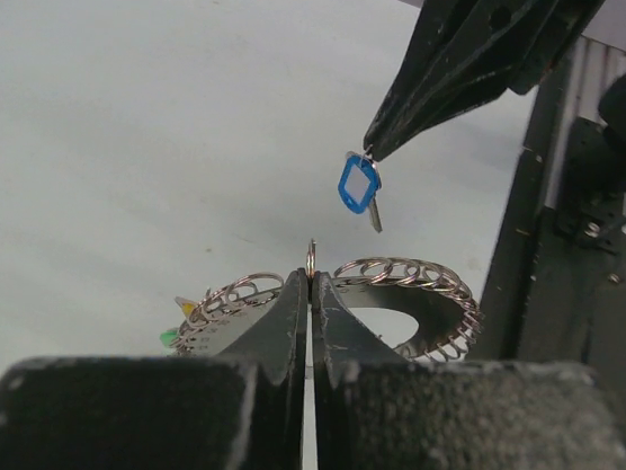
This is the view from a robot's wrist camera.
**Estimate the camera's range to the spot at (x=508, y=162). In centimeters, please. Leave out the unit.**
52.1

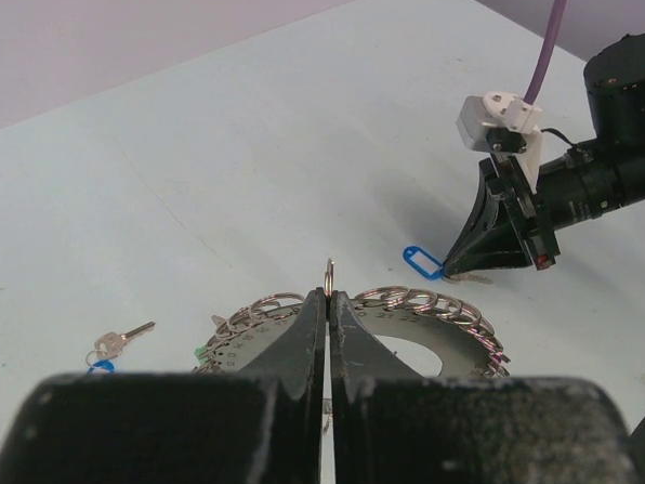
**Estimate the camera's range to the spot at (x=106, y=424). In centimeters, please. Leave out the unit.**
3.1

